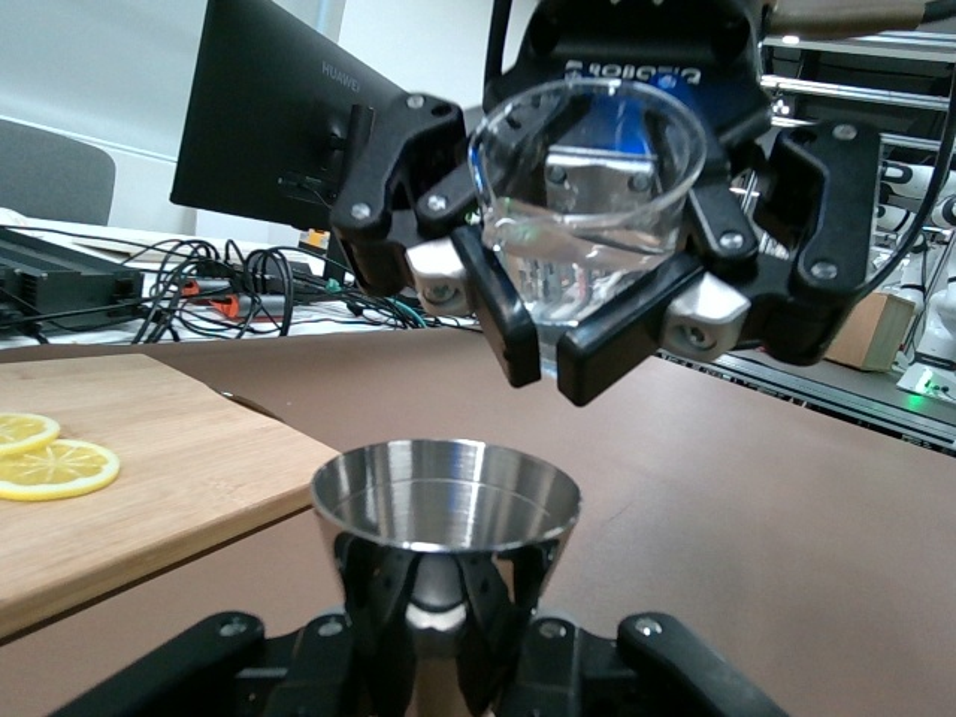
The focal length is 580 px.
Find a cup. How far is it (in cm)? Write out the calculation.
Pixel: (586, 165)
Endpoints: (502, 264), (668, 94)
Size in the image = sqrt((668 - 502)^2 + (264 - 94)^2) = 238 px
Physical size: about 6.8 cm
Depth = focal length * physical size / size in the image = 580 * 6.8 / 238 = 16.6 cm
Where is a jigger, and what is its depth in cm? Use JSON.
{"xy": [445, 534], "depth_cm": 11.8}
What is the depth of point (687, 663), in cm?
9.4
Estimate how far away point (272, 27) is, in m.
0.86
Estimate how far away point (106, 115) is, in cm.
198.8
